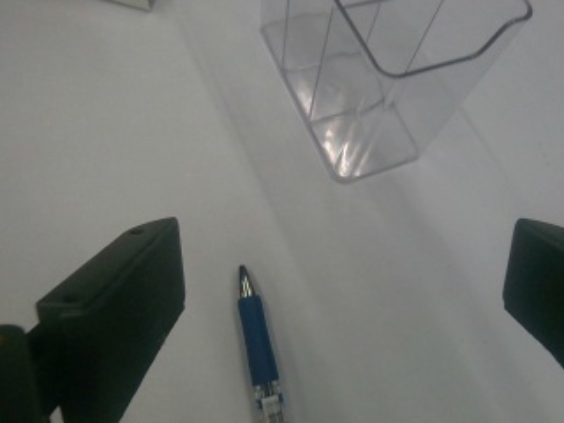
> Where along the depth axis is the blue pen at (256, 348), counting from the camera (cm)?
16.9 cm.
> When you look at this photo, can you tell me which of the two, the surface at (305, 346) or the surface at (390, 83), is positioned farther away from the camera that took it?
The surface at (305, 346).
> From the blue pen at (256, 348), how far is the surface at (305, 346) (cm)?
2.5 cm.
